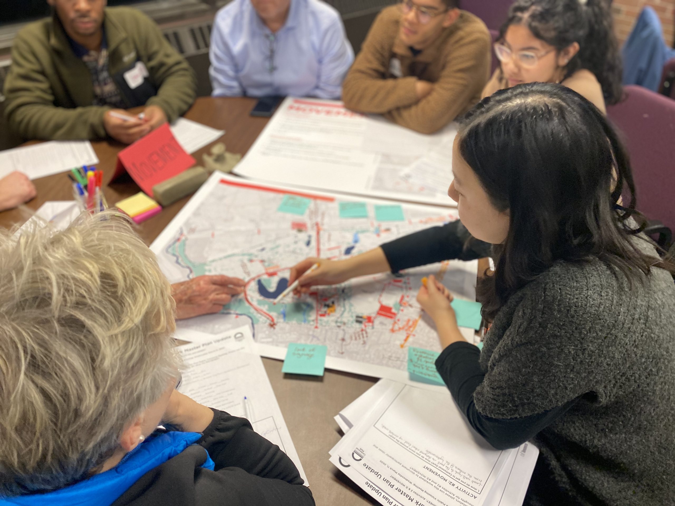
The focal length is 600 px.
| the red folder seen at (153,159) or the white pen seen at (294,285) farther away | red folder |
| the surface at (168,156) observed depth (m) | 1.65 |
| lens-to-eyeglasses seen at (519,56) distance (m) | 1.46 |
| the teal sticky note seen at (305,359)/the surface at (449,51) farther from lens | surface at (449,51) |
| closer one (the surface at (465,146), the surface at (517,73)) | surface at (465,146) |
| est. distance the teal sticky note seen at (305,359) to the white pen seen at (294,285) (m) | 0.18 |
